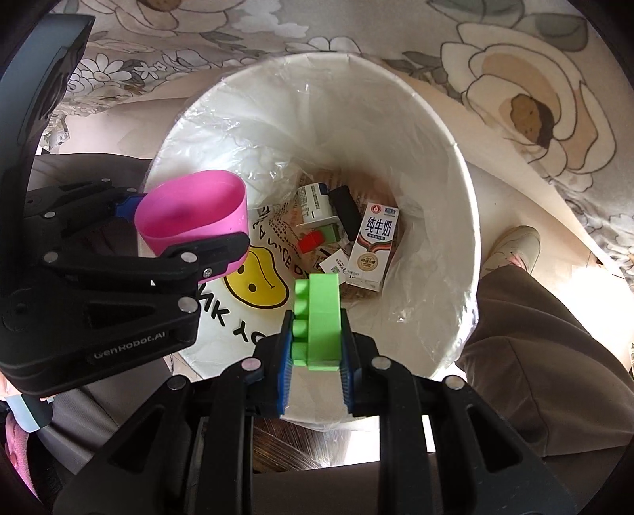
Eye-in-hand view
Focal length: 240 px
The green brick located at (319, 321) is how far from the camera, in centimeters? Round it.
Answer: 10 centimeters.
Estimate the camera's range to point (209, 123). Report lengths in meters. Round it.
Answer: 0.15 meters.
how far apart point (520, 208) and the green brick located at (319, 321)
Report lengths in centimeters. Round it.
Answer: 42 centimeters.
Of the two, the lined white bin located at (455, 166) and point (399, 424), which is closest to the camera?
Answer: Point (399, 424).
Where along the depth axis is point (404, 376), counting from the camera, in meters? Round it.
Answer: 0.07 meters.
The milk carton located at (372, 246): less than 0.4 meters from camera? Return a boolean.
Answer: True
